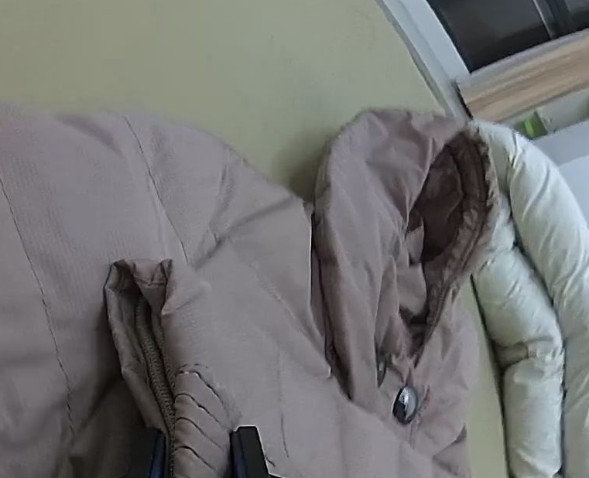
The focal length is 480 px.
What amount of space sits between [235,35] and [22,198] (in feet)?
0.782

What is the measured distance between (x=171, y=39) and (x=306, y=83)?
0.177 meters

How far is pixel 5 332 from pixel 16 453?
4.1cm

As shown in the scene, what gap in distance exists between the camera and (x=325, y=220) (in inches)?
12.13

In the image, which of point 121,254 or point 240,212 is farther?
point 240,212

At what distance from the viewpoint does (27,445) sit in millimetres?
127

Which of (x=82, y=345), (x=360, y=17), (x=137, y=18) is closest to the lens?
(x=82, y=345)

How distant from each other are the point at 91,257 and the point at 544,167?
3.106 feet

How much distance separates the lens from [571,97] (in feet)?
7.231

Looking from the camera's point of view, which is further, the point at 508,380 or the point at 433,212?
the point at 508,380

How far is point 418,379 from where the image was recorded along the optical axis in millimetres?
366

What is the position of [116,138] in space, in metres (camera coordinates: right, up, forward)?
(-0.078, 0.048, 0.203)

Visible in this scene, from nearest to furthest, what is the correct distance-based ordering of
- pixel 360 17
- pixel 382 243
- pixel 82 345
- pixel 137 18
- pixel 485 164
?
pixel 82 345
pixel 137 18
pixel 382 243
pixel 485 164
pixel 360 17

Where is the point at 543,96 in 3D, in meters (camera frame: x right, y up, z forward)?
(1.353, 0.812, 2.239)

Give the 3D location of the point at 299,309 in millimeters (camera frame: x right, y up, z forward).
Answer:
(3, -40, 270)

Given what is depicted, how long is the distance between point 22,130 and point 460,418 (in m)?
0.434

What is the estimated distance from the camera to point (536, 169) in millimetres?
869

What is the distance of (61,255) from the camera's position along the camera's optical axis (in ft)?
0.528

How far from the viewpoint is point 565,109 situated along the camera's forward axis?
7.393 ft

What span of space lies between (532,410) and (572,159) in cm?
168.3

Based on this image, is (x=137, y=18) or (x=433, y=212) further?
(x=433, y=212)

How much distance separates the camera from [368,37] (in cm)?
71.8

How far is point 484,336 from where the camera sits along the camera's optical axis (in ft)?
2.630
